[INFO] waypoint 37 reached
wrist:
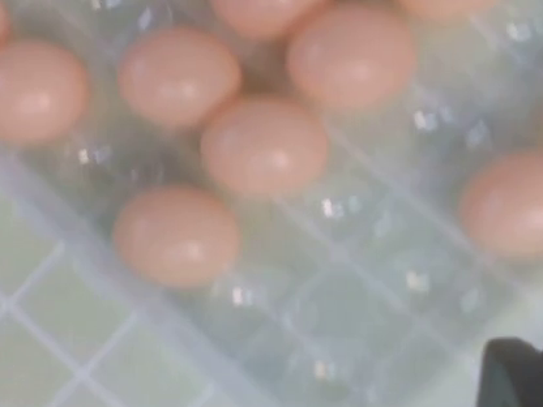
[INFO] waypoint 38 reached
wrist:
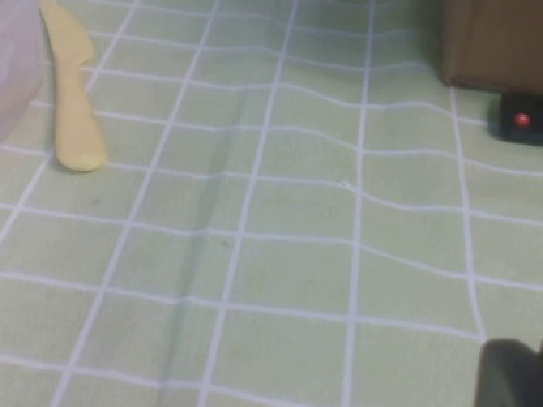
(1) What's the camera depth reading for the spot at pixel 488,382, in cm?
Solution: 11.5 cm
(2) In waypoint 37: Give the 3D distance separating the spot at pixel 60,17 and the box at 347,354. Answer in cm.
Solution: 20.1 cm
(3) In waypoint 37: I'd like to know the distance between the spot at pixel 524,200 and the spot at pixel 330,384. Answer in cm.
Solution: 11.2 cm
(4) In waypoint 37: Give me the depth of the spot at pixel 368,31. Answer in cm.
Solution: 32.8 cm
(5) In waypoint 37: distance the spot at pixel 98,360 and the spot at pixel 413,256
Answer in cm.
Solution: 14.8 cm
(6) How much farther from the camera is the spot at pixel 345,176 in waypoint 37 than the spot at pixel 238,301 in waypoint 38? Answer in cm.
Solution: 5.5 cm
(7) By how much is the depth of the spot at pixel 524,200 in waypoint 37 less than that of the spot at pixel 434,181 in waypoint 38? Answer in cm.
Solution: 5.2 cm
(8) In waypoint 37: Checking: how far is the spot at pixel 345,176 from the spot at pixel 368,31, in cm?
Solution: 6.4 cm
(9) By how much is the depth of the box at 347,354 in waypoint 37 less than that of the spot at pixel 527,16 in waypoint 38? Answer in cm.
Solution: 5.9 cm
